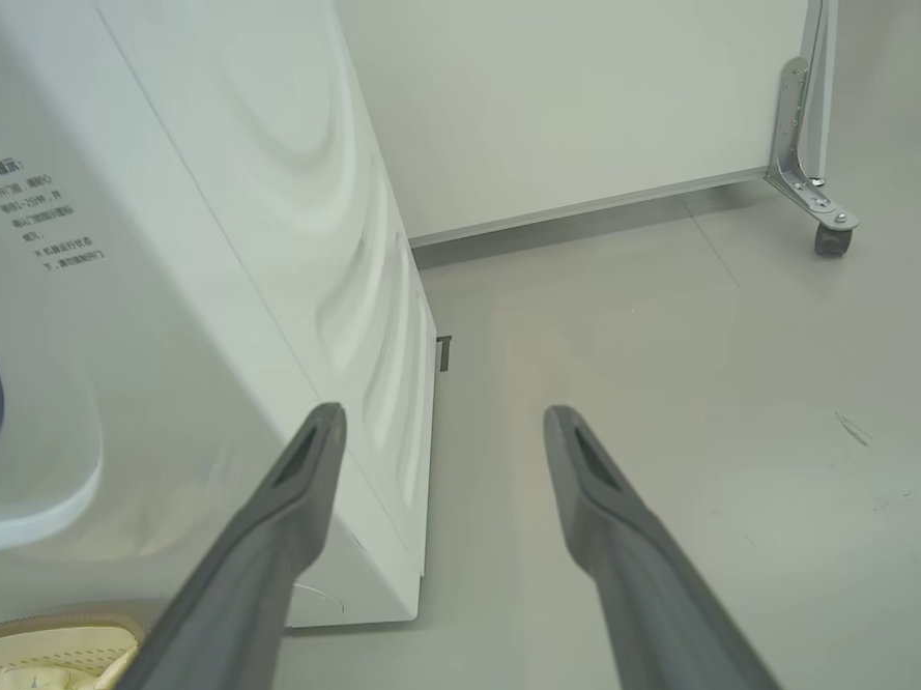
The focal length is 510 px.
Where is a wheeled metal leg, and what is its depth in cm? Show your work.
Location: (800, 188)
Edge pixels: (779, 92), (829, 255)
Span in the image = √((829 − 779)² + (255 − 92)²) = 170 px
Actual span ≈ 23.3 cm
Distance from the camera = focal length × actual span / span in the image = 510 × 23.3 / 170 = 69.9 cm
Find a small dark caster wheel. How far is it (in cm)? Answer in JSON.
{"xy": [832, 239], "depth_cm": 65.8}
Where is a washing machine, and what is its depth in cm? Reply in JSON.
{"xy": [86, 255], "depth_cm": 19.7}
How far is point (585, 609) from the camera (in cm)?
43.1
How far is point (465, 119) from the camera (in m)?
0.692
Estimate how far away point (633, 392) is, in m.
0.595
